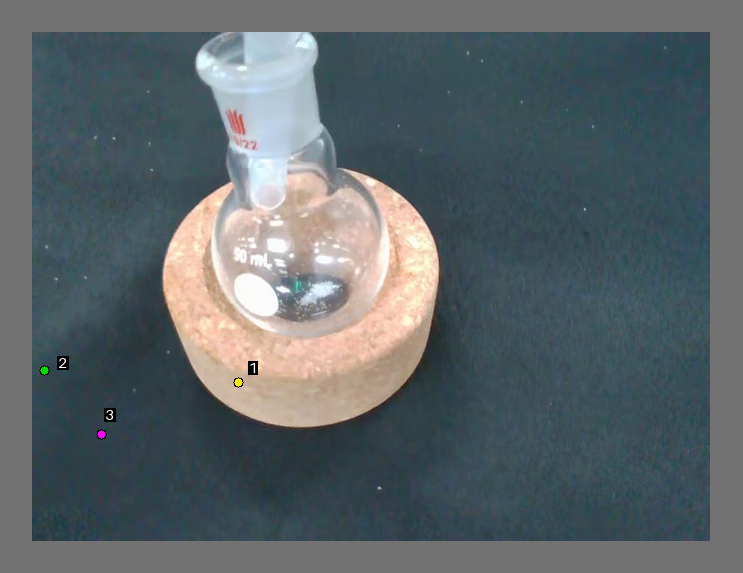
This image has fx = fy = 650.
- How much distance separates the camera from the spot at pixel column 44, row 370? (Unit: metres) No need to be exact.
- 0.20 meters
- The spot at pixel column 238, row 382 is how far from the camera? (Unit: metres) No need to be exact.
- 0.17 meters
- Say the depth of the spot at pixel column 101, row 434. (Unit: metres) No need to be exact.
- 0.18 meters
